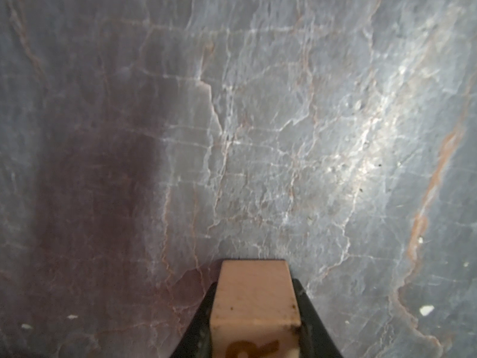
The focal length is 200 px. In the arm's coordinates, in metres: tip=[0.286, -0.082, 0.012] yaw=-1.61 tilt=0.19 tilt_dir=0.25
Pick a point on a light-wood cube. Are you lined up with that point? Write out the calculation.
Light-wood cube: at (255, 316)
Spot straight below the gripper: (254, 291)
Offset right in the picture ≈ 0.001 m
Offset up in the picture ≈ 0.013 m, ignoring height (the point only appears below the landing spot because of the viewpoint)
Picture right, in the arm's axes = (cos(yaw), sin(yaw)) = (cos(-1.61), sin(-1.61)) = (-0.039, -0.999)
Picture up, in the arm's axes = (-sin(yaw), cos(yaw)) = (0.999, -0.039)
Move = offset right * picture right + offset up * picture up = 0.001 * (-0.039, -0.999) + 0.013 * (0.999, -0.039) = (0.013, -0.002) m
Target = tip + move = (0.286, -0.082) + (0.013, -0.002) = (0.299, -0.084) m
Length of the move = sqrt(0.013^2 + (-0.002)^2) = 0.013 m
Lined up (within 0.02 m)? 0.013 < 0.02, so yes
